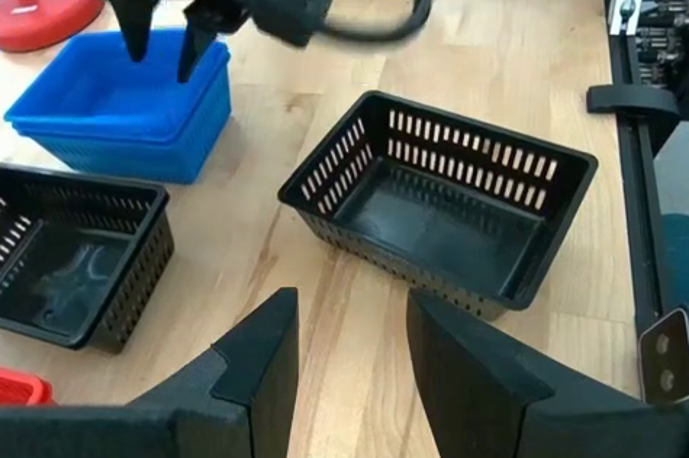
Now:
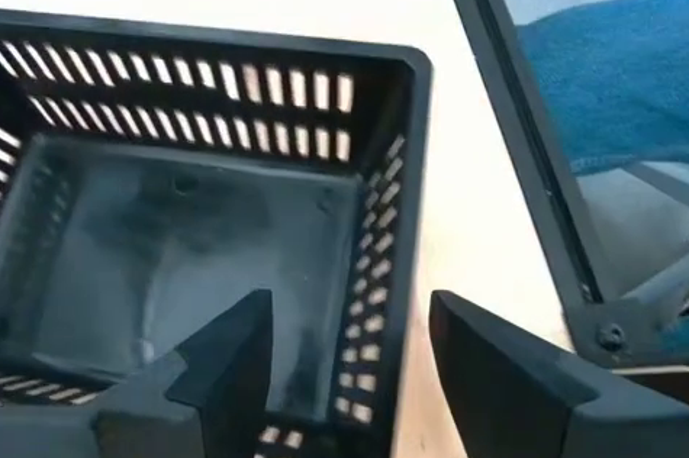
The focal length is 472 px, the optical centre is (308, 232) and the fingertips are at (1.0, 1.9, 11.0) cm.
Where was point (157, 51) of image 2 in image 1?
[469, 131]
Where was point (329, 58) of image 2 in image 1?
[550, 151]
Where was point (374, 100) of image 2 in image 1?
[565, 179]
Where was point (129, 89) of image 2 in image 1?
[443, 145]
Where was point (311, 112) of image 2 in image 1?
[530, 177]
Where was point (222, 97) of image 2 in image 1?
[488, 160]
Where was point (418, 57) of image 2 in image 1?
[593, 160]
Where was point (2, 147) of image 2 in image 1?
[366, 157]
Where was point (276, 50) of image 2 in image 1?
[526, 142]
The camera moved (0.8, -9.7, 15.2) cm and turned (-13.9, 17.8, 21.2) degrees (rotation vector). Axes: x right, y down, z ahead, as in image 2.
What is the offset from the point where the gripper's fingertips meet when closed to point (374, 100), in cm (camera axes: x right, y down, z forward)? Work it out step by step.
Same point in image 1: (565, 179)
Lens distortion: small
Without the rotation = (565, 179) rotated by (13.9, -17.8, -21.2) degrees = (357, 8)
Shift in y = 8 - 100 = -92 px
Pixels from centre = 8 - 232 = -224 px
Depth = (focal length * move down - pixels from centre * move ahead) / shift = (472 * (-9.7) - (-224) * 15.2) / (-92) = (-4578.4 - (-3404.8)) / (-92) = -1173.6 / (-92) = 12.8 cm
Right of the camera = (x - centre x) * depth / focal length = (374 - 308) * 12.8 / 472 = 1.8 cm
Down from the camera = (y - centre y) * depth / focal length = (100 - 232) * 12.8 / 472 = -3.6 cm
From the fingertips = (right, down, depth) - fingertips = (1.8, -3.6, 12.8) - (1.0, 1.9, 11.0) = (0.8, -5.5, 1.8) cm
Between the fingers? no
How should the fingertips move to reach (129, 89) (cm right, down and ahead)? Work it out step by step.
Same point in image 1: (443, 145)
Lens distortion: small
Without the rotation = (443, 145) rotated by (13.9, -17.8, -21.2) degrees = (236, 5)
Shift in x = 236 - 129 = 107 px
Pixels from centre = 236 - 308 = -72 px
Depth = (focal length * move right - pixels from centre * move ahead) / shift = (472 * 0.8 - (-72) * 15.2) / 107 = (377.6 - (-1094.4)) / 107 = 1472 / 107 = 13.8 cm
Right of the camera = (x - centre x) * depth / focal length = (129 - 308) * 13.8 / 472 = -5.2 cm
Down from the camera = (y - centre y) * depth / focal length = (89 - 232) * 13.8 / 472 = -4.2 cm
From the fingertips = (right, down, depth) - fingertips = (-5.2, -4.2, 13.8) - (1.0, 1.9, 11.0) = (-6.2, -6.1, 2.8) cm
Between the fingers? no
